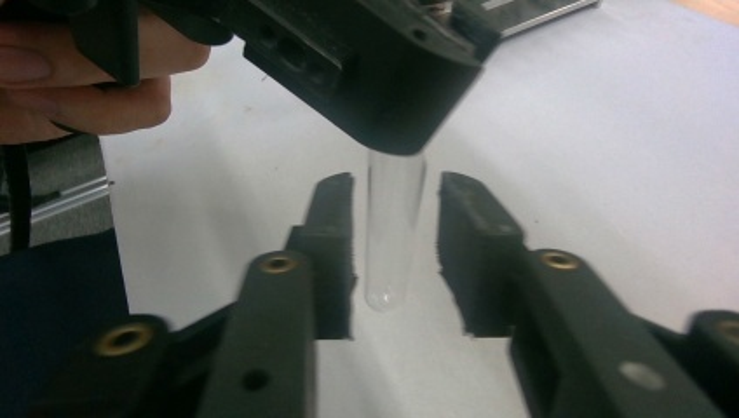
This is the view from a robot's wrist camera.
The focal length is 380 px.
Which lies at a shorter distance from the camera: pixel (445, 134) or pixel (666, 310)? Reply in plain English. -> Pixel (445, 134) and pixel (666, 310) differ in depth, and the closer of them is pixel (666, 310).
the depth at pixel (701, 126) in mm? Roughly is fine. Reply in plain English. -> Pixel (701, 126) sits 249 mm from the camera.
Do you think pixel (436, 364) or pixel (211, 216) is closer to the camera? Reply in plain English. -> Comparing pixel (436, 364) with pixel (211, 216), the nearer to the camera is pixel (436, 364).
Measure the straight-line distance from pixel (699, 161) to pixel (445, 134). Use mm. Roughly is fine. Reply in plain English. -> The Euclidean distance from pixel (699, 161) to pixel (445, 134) measures 155 mm.
How far does the camera sit from pixel (699, 161) in mm? Roughly is fine. Reply in plain English. -> The distance from the camera to pixel (699, 161) is 231 mm.
Distance of pixel (506, 42) from the lens in mm? Roughly is fine. Reply in plain English. -> The estimated depth of pixel (506, 42) from the camera is 320 mm.
Determine the distance from pixel (701, 126) to pixel (666, 310). Use mm. Roughly is fine. Reply in plain English. -> Pixel (666, 310) lies at a distance from pixel (701, 126) of about 149 mm.
